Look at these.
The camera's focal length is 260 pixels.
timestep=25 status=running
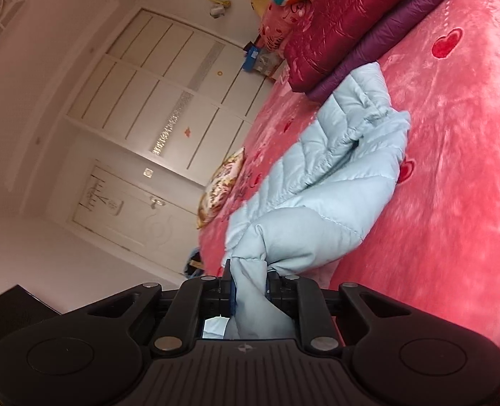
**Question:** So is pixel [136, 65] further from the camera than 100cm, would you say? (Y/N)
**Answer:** Y

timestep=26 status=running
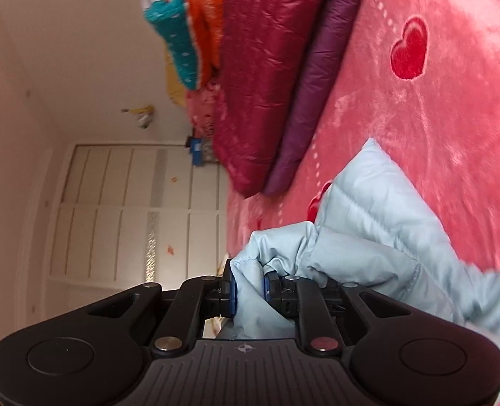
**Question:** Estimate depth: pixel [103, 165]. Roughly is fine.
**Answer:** 267cm

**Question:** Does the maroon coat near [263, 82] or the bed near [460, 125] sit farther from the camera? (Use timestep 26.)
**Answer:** the maroon coat

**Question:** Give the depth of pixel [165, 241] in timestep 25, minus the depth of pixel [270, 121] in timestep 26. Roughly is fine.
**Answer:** 271cm

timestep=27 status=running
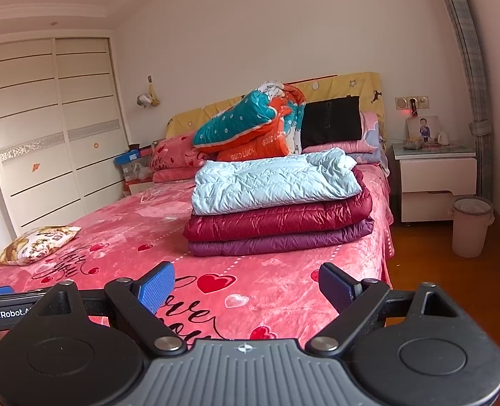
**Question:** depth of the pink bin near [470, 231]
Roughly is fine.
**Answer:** 98cm

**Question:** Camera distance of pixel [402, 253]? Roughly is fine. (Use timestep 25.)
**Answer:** 21cm

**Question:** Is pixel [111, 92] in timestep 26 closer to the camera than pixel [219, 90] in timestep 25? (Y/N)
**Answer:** Y

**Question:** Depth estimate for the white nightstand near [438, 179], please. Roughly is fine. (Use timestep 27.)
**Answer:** 125cm

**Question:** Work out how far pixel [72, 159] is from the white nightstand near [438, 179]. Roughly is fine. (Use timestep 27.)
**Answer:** 306cm

